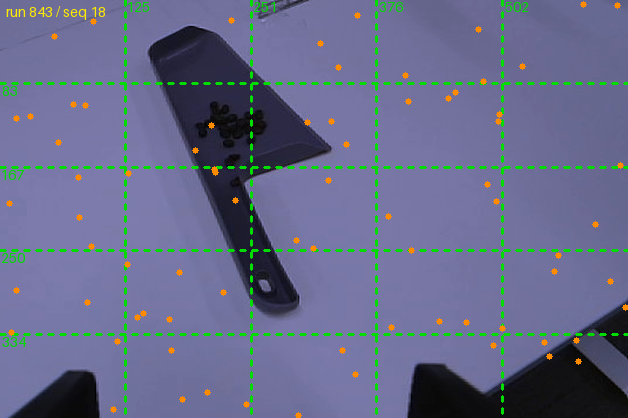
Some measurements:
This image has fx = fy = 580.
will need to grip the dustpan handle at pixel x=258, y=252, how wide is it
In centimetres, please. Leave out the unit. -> 2.9
